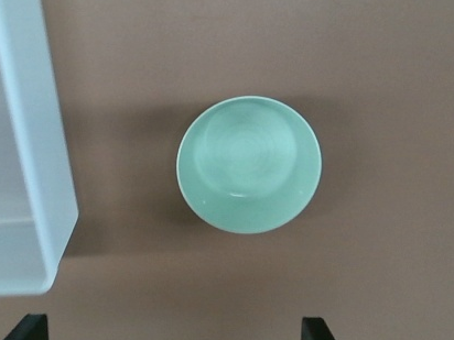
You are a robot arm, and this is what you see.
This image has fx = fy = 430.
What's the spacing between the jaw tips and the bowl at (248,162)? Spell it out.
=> two hundred fifty-five millimetres
